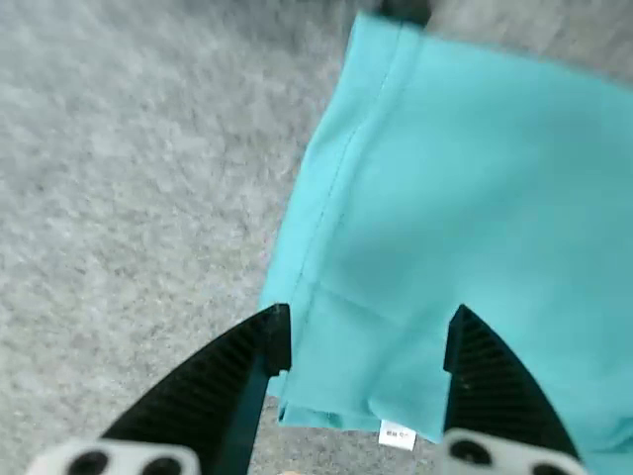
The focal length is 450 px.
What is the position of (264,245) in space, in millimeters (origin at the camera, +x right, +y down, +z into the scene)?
(-15, 4, 160)

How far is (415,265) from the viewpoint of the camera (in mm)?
162

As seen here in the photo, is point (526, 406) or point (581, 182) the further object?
point (581, 182)

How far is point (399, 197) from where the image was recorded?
152 mm

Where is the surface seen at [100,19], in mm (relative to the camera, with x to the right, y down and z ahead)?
(-60, -63, 133)

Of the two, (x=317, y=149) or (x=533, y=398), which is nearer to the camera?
(x=533, y=398)

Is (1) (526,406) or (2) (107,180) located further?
(2) (107,180)

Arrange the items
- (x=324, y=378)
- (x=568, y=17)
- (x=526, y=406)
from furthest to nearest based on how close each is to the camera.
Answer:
(x=324, y=378)
(x=568, y=17)
(x=526, y=406)

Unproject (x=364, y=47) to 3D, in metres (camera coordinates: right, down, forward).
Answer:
(0.018, -0.056, 0.135)

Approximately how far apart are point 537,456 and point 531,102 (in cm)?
10.7

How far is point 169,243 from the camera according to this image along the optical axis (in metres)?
0.160

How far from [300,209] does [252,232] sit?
0.019 metres

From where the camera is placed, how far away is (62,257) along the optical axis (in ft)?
0.532

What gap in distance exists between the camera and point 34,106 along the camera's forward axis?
14.2 centimetres

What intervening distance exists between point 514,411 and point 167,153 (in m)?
0.121

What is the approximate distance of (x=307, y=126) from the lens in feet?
0.471

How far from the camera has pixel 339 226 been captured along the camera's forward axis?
0.512 feet

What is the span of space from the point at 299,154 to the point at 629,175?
0.109 meters

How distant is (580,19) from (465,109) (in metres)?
0.040

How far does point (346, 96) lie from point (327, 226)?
0.043 metres

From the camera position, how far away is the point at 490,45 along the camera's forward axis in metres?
0.134

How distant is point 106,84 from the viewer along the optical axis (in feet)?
0.458

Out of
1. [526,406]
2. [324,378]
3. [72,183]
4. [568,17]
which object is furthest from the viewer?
[324,378]
